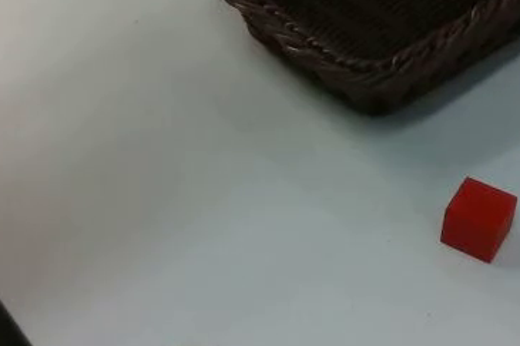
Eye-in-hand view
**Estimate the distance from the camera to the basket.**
48.2 centimeters

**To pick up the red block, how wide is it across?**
3.4 centimeters

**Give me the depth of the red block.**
44.6 centimeters

